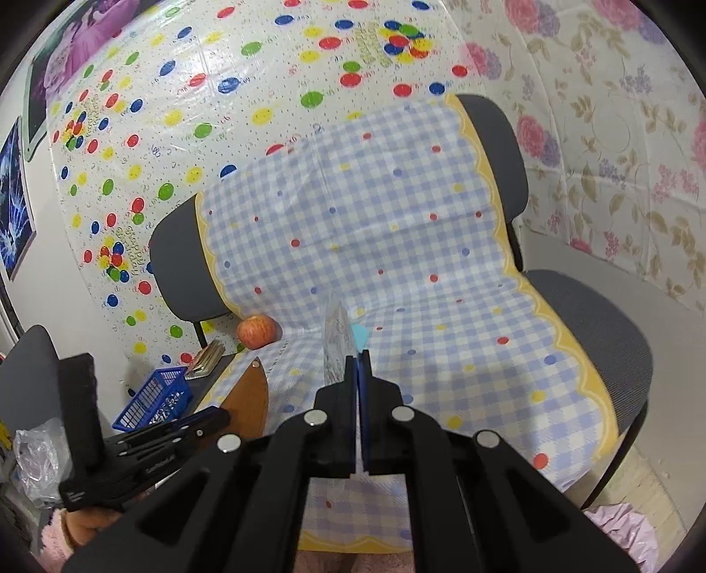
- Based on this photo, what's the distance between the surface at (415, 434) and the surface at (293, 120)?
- about 656 mm
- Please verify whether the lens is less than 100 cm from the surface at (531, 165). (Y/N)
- Y
